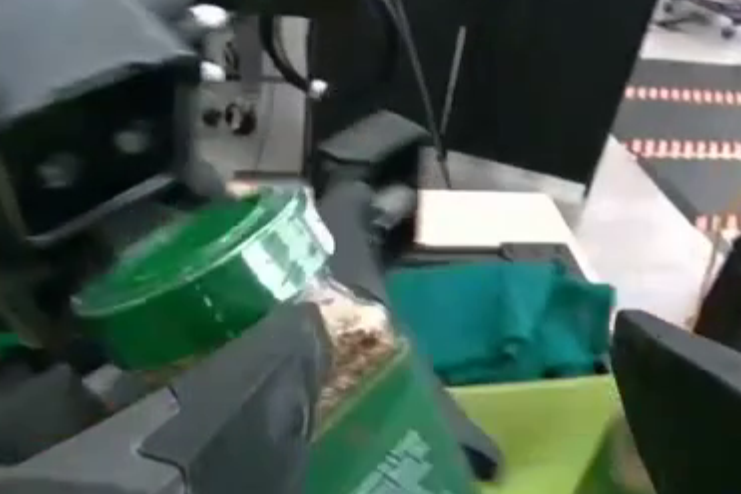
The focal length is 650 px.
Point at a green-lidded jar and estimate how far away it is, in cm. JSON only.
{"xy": [232, 269], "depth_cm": 11.7}
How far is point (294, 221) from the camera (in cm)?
12.7
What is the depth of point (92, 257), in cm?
15.2
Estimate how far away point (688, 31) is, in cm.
438.9
